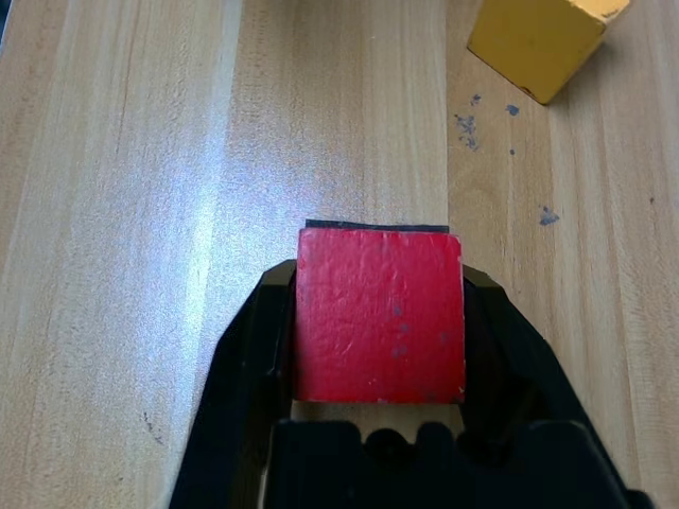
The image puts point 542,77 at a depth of 14.4 cm.
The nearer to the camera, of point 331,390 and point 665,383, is point 331,390.
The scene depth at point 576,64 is 13.3 cm.
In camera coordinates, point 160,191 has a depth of 14.6 cm.
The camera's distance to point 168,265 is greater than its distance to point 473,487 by 8.7 cm.
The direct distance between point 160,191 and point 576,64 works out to 14.5 cm.
